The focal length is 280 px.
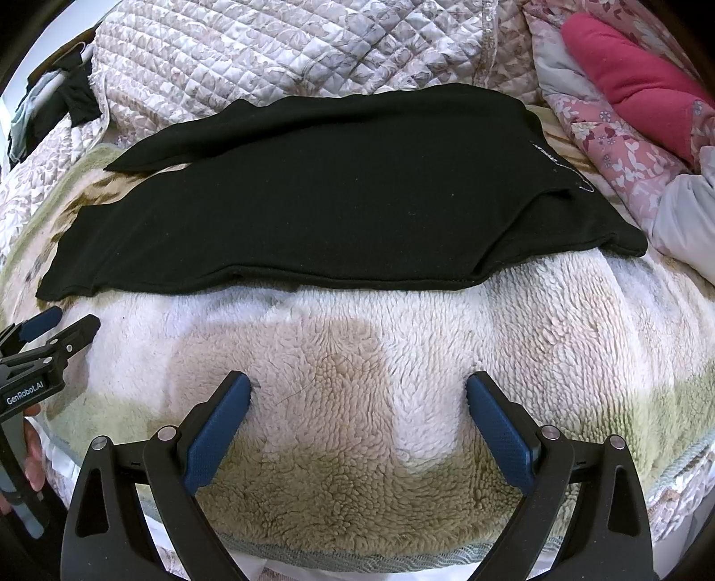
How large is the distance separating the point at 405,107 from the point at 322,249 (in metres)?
0.198

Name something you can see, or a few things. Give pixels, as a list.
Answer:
- magenta cushion (634,80)

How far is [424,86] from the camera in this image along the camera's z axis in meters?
0.323

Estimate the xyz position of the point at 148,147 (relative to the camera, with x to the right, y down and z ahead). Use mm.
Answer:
(-299, -219, 265)

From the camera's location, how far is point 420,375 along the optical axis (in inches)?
4.05

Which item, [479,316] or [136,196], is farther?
[136,196]

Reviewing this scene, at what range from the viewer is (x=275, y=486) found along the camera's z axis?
8.2cm

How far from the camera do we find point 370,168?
0.167 metres

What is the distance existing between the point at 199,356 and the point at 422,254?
0.116 metres

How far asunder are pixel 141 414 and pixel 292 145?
224 millimetres

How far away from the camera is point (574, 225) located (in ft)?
0.363

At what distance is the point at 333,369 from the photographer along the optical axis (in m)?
0.106

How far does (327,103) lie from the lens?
0.785ft

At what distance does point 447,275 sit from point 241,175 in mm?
175

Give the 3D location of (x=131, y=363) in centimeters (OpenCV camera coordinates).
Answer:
(-12.6, 3.6, 11.4)

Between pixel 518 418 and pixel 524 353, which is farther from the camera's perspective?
pixel 524 353

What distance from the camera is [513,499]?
0.239ft

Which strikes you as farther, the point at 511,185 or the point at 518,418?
the point at 511,185
